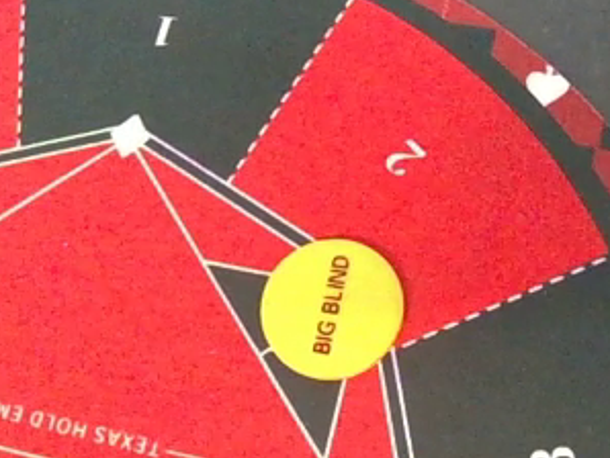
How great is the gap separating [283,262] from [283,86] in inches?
2.76

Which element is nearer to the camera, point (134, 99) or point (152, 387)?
point (152, 387)

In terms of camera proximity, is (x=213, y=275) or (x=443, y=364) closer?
(x=443, y=364)

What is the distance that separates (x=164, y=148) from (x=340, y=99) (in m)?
0.07

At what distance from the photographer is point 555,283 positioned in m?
0.26

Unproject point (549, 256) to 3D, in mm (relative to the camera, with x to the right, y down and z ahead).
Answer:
(82, 9, 265)

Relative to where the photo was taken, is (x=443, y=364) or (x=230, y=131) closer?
(x=443, y=364)

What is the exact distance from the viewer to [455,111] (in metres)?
0.29

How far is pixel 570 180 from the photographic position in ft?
0.90

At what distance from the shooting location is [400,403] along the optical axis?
0.843 ft

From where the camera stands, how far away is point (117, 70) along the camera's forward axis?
1.064 feet

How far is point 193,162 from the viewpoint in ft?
1.00

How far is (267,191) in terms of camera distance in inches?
11.56

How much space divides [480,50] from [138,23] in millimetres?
134

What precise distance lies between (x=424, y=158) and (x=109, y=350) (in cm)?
13.0

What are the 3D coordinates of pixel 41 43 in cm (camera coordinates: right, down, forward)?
(-10.4, -7.3, 33.5)

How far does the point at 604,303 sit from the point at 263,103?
143mm

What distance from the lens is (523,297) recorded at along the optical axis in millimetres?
262

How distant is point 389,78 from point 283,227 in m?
0.07

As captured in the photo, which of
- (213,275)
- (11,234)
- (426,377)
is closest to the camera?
(426,377)

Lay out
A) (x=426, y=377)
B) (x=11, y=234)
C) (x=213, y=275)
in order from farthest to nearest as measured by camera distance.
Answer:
(x=11, y=234), (x=213, y=275), (x=426, y=377)

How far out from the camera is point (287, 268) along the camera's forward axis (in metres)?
0.28

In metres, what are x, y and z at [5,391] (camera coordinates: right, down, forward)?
(-0.106, 0.058, 0.285)
